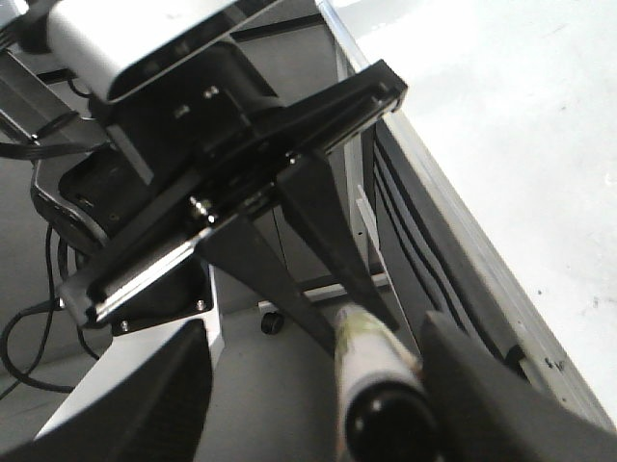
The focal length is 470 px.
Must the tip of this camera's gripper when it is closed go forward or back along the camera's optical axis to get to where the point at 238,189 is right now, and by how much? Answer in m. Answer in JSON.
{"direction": "forward", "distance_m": 0.060}

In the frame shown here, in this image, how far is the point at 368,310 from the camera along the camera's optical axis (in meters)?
0.17

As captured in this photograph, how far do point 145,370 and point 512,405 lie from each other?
0.06 m

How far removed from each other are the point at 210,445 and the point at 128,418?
4.039 ft

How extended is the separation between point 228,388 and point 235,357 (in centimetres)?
8.9

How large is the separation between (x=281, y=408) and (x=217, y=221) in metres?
1.13

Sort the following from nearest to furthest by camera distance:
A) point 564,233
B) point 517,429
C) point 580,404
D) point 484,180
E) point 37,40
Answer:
point 517,429
point 37,40
point 580,404
point 564,233
point 484,180

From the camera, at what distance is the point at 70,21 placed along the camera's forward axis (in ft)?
0.38

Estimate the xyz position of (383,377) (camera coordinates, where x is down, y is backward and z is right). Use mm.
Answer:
(29, -87, 13)

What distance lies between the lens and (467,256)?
1.103ft

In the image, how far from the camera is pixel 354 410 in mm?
82

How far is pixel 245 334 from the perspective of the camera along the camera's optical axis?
4.522 ft

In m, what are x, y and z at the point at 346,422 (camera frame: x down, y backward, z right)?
(0.035, -0.082, 0.006)

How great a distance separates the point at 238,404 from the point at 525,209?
1.09 meters

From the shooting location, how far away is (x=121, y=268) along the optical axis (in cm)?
18.1

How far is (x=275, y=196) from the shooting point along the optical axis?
185 mm

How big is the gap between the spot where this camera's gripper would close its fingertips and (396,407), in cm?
3.9

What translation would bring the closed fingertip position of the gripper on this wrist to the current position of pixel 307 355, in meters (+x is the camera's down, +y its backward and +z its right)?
(0.338, -1.180, -0.015)

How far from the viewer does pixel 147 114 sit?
174 millimetres

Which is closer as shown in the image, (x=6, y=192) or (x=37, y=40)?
(x=37, y=40)

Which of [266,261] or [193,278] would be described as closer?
[266,261]

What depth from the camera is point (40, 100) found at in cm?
35.6

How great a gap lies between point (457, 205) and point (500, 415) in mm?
305

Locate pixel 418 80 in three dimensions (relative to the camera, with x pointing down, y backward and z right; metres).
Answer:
(-0.135, -0.453, 0.102)

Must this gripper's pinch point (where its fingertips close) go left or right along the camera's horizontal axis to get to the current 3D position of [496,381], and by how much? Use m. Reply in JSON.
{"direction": "right", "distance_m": 0.030}

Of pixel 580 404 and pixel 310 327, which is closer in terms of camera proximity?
pixel 310 327

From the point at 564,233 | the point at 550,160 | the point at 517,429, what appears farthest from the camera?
the point at 550,160
